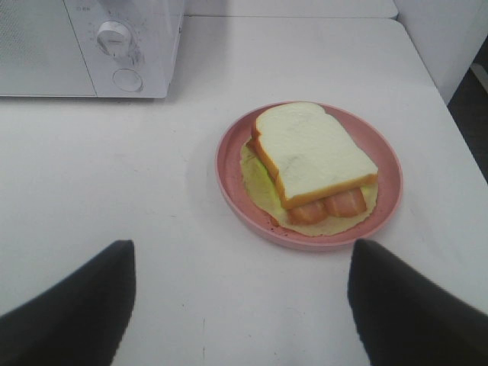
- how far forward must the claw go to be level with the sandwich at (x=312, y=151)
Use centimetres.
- Still 29.2 cm.
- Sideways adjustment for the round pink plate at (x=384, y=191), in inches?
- 6.4 in right to line up with the round pink plate at (x=384, y=191).
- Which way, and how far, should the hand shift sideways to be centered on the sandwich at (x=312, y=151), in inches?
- Just about 3.2 in right.
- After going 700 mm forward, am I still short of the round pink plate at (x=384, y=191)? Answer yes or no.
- No.
